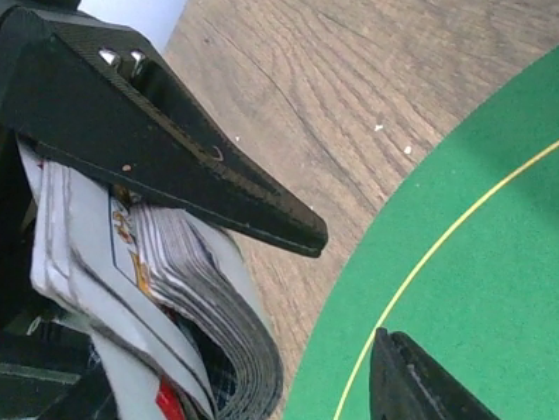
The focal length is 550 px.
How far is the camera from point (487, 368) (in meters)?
0.211

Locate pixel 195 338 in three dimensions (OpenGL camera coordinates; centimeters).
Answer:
(-1.5, -2.3, -9.8)

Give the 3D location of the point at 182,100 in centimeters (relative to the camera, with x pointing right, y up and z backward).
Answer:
(-2.6, 2.9, -14.5)

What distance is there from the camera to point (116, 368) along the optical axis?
7.9cm

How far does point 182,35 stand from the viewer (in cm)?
54.5

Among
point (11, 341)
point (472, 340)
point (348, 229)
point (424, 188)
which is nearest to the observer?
point (11, 341)

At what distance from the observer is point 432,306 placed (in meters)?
0.236

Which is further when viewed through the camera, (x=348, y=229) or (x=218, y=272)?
(x=348, y=229)

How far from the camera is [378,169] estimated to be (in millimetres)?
281

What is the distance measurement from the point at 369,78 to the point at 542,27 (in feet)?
0.323

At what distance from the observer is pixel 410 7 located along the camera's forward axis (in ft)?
0.936

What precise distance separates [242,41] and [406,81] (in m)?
0.196

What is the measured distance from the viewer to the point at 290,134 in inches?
13.82

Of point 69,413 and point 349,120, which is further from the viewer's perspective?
point 349,120

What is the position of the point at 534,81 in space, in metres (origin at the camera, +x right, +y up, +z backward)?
(0.101, 0.051, -0.217)

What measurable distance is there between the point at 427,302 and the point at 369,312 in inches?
1.34

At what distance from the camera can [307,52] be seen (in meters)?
0.355

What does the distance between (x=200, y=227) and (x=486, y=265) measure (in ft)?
0.477

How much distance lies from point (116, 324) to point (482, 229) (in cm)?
17.5

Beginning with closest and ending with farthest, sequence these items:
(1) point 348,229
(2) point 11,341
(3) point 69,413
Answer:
(3) point 69,413
(2) point 11,341
(1) point 348,229

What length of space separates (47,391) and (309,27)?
298mm

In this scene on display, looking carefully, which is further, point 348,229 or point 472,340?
point 348,229

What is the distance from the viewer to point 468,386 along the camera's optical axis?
216 mm
